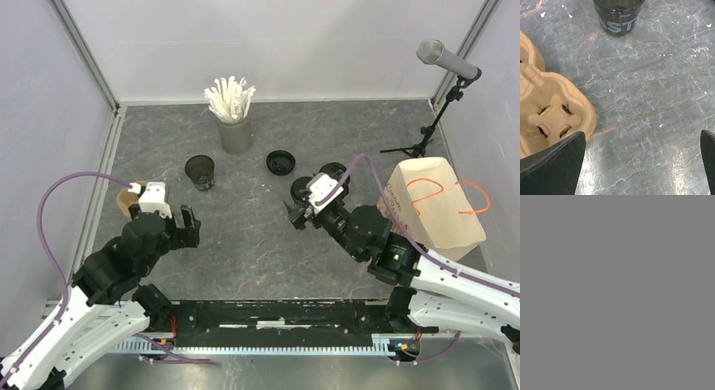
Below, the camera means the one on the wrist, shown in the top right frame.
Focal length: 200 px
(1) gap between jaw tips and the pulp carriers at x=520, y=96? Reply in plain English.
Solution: Right now, the pulp carriers at x=520, y=96 is 186 mm from the gripper tips.
